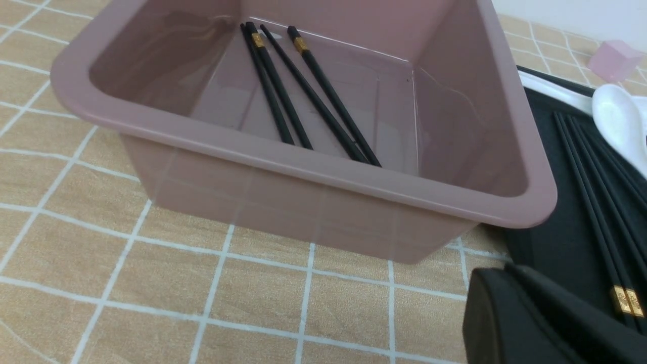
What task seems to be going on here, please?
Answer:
Sorting chopsticks and utensils
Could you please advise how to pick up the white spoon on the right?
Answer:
Grip it gently by its handle and lift it slowly so it doesn't slip.
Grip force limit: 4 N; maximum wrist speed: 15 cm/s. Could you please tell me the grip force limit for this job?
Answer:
4 N
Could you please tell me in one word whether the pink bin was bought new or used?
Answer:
Unknown
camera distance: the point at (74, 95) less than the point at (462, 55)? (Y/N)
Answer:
Y
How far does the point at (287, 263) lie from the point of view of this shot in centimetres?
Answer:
25.7 cm
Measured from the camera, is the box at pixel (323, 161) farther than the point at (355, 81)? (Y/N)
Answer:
N
